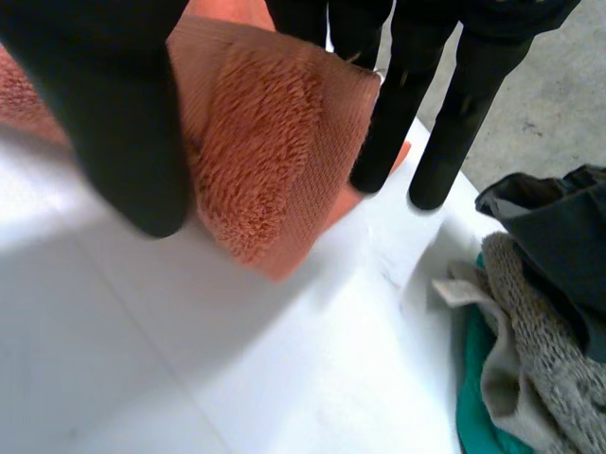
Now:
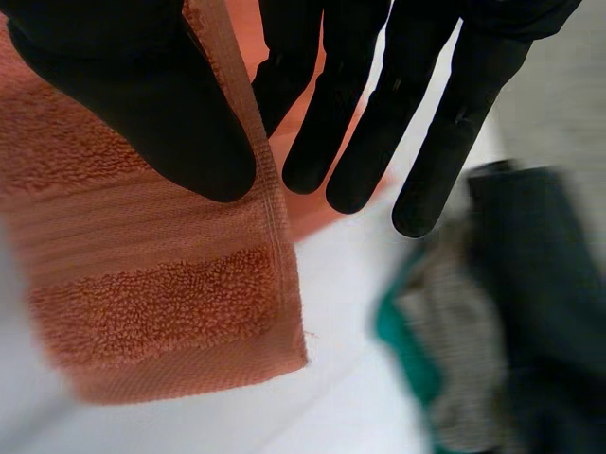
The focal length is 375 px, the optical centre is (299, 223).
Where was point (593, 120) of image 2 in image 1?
[541, 111]
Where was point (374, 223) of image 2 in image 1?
[402, 315]
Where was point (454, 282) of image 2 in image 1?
[577, 370]
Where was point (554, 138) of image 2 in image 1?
[512, 140]
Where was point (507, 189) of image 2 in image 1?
[602, 210]
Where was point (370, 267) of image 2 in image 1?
[426, 380]
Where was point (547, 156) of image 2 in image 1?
[514, 160]
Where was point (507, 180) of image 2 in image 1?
[595, 197]
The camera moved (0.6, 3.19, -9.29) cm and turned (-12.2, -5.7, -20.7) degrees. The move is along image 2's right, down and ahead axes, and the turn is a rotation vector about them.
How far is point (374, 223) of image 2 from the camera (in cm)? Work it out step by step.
Same point in image 1: (402, 315)
Lens distortion: small
Without the rotation = (402, 315) rotated by (12.2, 5.7, 20.7) degrees = (413, 273)
Parallax in y = 273 − 223 = 50 px
Pixels from centre = 273 − 223 = 50 px
Depth = (focal length × move down − pixels from centre × move ahead) ÷ parallax = (375 × 3.19 − 50 × (-9.29)) ÷ 50 = (1196.25 − (-464.5)) ÷ 50 = 1660.75 ÷ 50 = 33.2 cm
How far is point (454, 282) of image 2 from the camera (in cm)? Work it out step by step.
Same point in image 1: (577, 370)
Lens distortion: small
Without the rotation = (577, 370) rotated by (12.2, 5.7, 20.7) degrees = (554, 384)
Parallax in y = 384 − 282 = 102 px
Pixels from centre = 384 − 223 = 161 px
Depth = (focal length × move down − pixels from centre × move ahead) ÷ parallax = (375 × 3.19 − 161 × (-9.29)) ÷ 102 = (1196.25 − (-1495.69)) ÷ 102 = 2691.94 ÷ 102 = 26.4 cm
